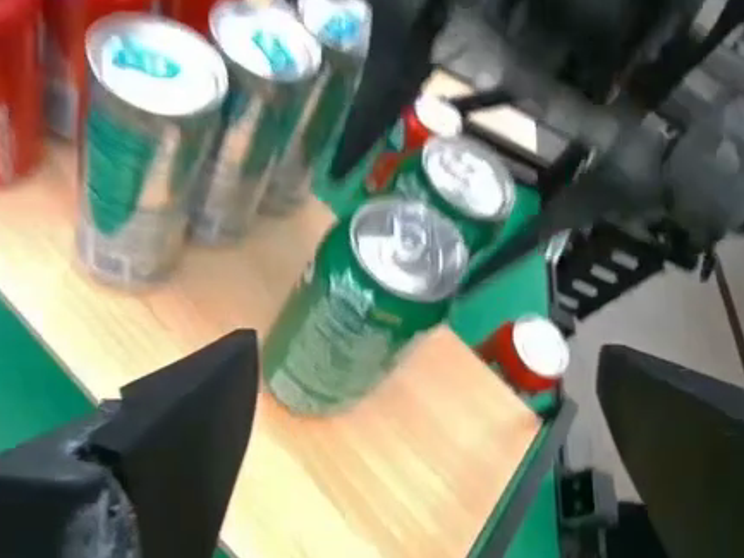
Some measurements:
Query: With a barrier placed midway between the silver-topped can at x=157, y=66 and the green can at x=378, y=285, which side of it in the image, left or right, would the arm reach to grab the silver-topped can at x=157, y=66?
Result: left
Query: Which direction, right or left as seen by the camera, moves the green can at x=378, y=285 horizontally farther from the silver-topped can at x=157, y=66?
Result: right
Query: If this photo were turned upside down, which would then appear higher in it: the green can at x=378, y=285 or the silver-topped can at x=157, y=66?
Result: the green can
